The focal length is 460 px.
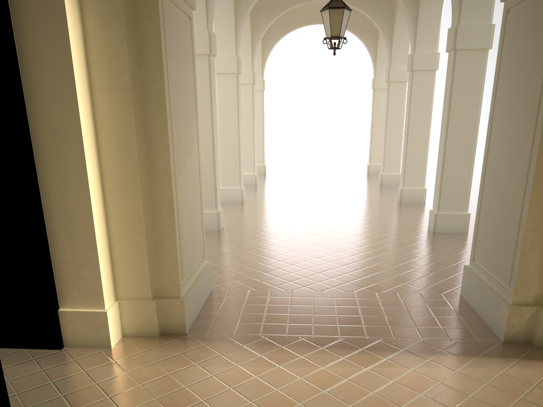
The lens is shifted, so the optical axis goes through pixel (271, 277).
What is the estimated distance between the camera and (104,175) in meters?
4.75

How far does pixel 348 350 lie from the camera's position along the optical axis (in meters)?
4.91

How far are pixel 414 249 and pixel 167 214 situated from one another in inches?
211

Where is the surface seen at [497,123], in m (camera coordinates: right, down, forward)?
(2.64, -1.80, 5.41)

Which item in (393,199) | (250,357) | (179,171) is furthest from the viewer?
(393,199)

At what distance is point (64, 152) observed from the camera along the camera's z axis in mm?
4399

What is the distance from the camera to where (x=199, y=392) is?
4.17 m

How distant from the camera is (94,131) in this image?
457cm

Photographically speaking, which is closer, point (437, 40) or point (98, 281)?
point (98, 281)

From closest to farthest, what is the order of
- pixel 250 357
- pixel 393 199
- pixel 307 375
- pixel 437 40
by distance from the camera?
1. pixel 307 375
2. pixel 250 357
3. pixel 437 40
4. pixel 393 199

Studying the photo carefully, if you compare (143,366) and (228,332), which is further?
(228,332)

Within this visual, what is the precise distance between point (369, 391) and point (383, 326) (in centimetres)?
145

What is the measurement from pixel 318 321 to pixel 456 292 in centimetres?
223

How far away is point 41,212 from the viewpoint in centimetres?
455

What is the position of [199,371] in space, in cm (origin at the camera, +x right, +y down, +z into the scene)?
(-71, 91, 452)

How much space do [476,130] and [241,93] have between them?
9632 millimetres

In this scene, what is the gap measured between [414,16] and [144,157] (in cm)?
1048

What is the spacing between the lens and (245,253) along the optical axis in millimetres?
8531

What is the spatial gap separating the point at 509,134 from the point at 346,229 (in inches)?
211

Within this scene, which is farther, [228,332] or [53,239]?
[228,332]

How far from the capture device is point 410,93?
12.7 m

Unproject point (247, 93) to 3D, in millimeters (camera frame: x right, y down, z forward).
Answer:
(-859, -6574, 16532)

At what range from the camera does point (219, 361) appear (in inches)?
185
